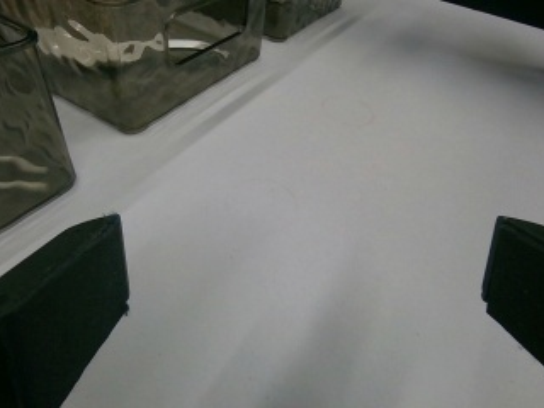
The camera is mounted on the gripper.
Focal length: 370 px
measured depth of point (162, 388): 13 cm
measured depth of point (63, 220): 18 cm
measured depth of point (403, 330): 16 cm
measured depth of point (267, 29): 34 cm
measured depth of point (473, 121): 29 cm
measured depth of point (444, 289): 18 cm
